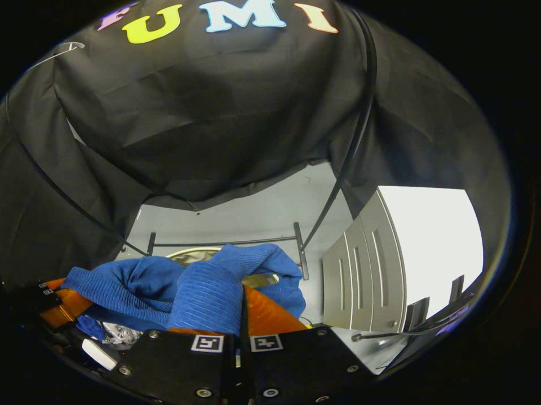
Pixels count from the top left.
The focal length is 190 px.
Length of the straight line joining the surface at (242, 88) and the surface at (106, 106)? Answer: around 68.4cm
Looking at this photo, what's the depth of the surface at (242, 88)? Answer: around 64.5cm
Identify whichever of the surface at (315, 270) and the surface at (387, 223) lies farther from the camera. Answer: the surface at (315, 270)
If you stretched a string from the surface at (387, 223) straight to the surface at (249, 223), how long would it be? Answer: around 73.2cm
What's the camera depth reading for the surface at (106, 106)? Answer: around 47.1cm
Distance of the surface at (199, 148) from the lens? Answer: around 81.9cm
